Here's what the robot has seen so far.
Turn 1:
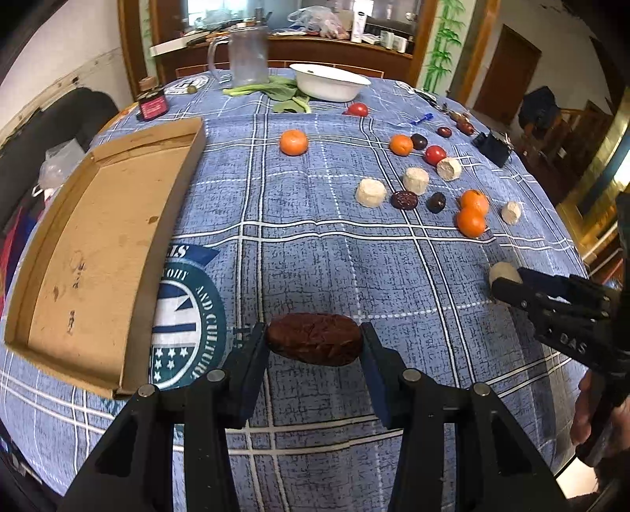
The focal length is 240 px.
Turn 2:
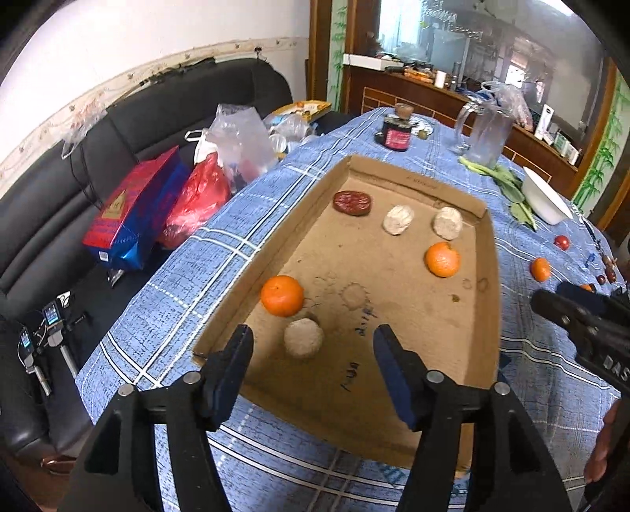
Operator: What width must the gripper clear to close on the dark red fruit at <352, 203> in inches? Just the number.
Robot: 1.1
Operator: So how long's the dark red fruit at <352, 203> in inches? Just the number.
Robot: 1.7
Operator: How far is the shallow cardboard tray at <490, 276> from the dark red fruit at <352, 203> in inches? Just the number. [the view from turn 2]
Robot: 6.6
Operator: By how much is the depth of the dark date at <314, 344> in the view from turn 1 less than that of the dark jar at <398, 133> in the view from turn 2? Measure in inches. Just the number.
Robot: 10.5
